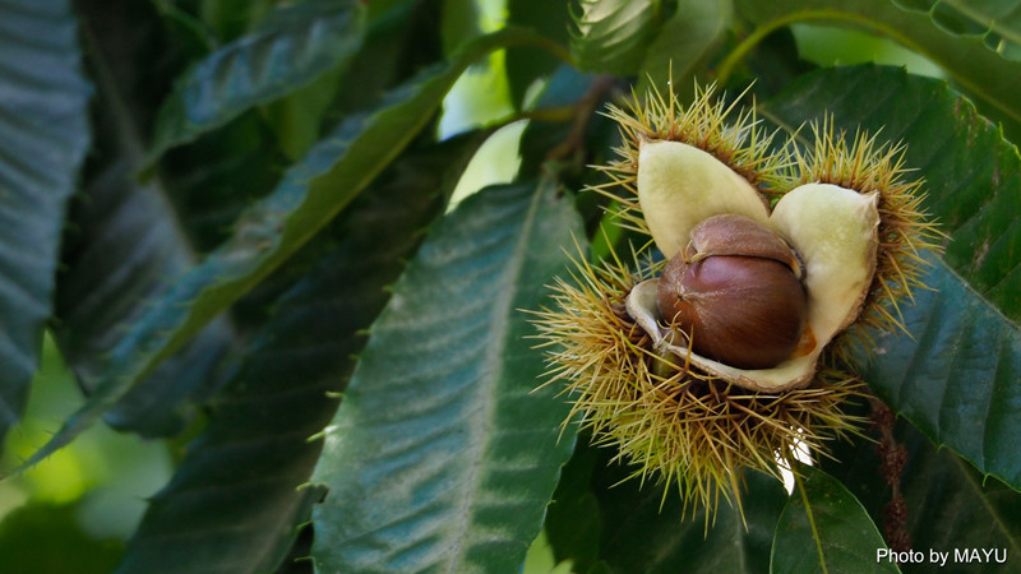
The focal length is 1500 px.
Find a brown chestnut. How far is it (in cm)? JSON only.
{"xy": [735, 294], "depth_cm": 27.8}
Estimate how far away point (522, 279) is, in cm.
34.7
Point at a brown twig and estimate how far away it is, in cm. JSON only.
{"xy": [891, 476], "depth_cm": 30.3}
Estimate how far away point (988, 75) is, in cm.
31.7
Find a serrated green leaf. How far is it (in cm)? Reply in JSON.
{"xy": [276, 228], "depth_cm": 39.5}
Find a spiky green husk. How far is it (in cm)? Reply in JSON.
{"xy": [680, 394], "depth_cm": 27.6}
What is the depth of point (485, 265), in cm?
35.7
